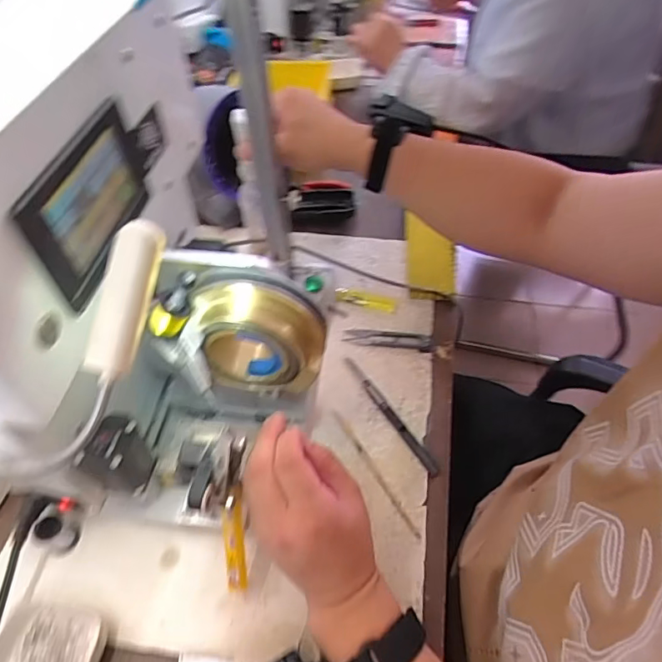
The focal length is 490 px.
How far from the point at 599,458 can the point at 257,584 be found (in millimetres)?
301

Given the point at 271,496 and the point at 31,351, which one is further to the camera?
the point at 271,496

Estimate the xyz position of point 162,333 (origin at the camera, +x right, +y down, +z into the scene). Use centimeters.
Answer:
(-13.3, 0.2, 38.8)

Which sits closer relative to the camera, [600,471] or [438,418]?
[600,471]

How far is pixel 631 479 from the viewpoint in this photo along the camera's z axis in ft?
1.12

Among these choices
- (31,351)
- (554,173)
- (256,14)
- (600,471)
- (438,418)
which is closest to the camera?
(31,351)

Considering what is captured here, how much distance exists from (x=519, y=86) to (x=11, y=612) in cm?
90.9

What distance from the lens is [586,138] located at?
949 millimetres

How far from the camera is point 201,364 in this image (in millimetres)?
378

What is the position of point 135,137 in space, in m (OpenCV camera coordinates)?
(-0.154, -0.153, 0.390)

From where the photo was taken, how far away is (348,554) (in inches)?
13.80

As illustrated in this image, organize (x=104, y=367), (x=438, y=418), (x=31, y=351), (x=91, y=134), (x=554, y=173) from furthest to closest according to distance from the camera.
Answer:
(x=438, y=418), (x=554, y=173), (x=91, y=134), (x=31, y=351), (x=104, y=367)

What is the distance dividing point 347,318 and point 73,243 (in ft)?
1.18

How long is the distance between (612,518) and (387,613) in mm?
175

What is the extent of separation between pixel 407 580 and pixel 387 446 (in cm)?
12.9

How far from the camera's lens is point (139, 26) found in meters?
0.39

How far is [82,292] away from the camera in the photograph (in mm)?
332

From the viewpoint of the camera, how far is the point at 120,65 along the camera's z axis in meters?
0.37

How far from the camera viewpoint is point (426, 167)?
521mm

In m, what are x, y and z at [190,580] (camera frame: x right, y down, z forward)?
(-0.123, 0.219, 0.432)

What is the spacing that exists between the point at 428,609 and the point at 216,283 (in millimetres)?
325

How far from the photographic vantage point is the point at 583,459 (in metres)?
0.42

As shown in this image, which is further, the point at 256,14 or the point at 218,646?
the point at 256,14
